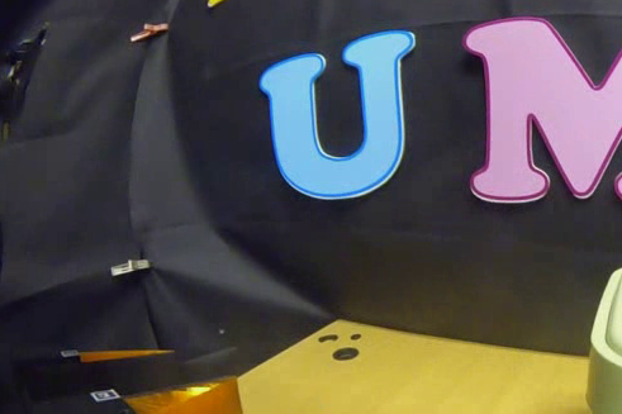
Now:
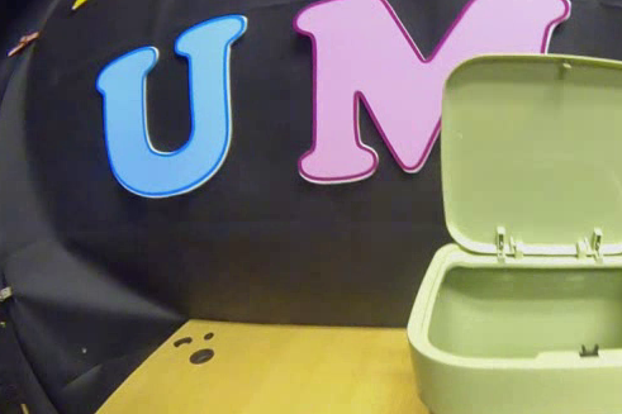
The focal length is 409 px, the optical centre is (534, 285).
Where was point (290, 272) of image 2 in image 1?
[453, 285]
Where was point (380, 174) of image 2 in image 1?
[551, 197]
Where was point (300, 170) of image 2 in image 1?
[472, 186]
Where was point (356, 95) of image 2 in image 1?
[529, 118]
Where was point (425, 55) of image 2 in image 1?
[595, 82]
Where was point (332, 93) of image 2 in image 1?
[505, 114]
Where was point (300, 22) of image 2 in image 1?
[470, 42]
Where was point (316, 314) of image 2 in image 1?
[472, 328]
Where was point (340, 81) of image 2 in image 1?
[512, 103]
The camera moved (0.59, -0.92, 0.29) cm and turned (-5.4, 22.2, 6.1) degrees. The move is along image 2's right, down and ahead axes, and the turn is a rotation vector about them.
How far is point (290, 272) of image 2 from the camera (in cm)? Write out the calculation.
Match in image 1: (453, 285)
Lens distortion: too large to triangulate
Depth by eye ≈ 58.9 cm
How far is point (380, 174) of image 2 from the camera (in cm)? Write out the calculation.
Match in image 1: (551, 197)
Lens distortion: too large to triangulate
Depth by eye ≈ 50.1 cm
